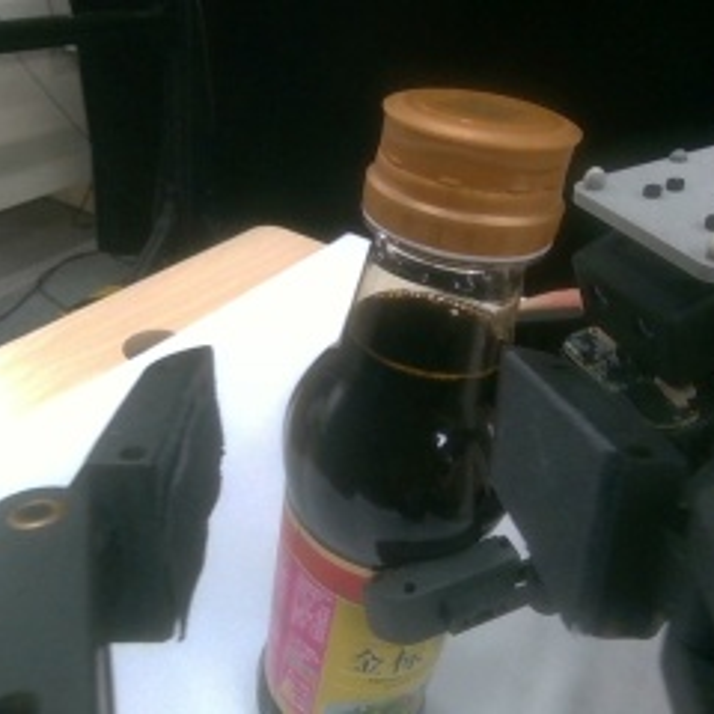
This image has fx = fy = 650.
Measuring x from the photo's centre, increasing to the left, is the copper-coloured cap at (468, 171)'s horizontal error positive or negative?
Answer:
Negative.
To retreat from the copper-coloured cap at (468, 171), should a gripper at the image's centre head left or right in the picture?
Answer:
Left.
